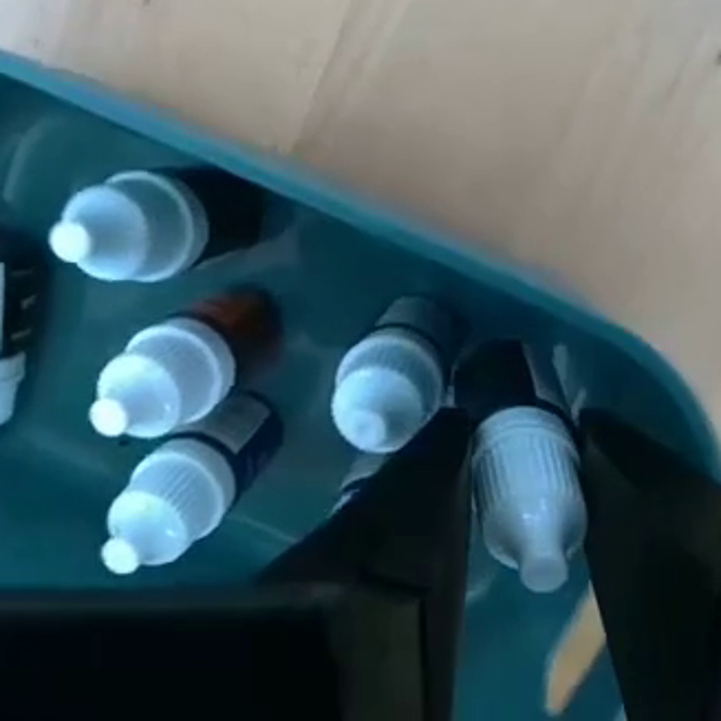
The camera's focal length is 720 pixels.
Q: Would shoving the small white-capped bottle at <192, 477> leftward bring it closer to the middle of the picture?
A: no
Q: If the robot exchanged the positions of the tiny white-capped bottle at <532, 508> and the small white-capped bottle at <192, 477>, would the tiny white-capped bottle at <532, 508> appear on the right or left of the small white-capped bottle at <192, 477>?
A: left
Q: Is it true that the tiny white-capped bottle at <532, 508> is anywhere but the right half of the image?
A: no
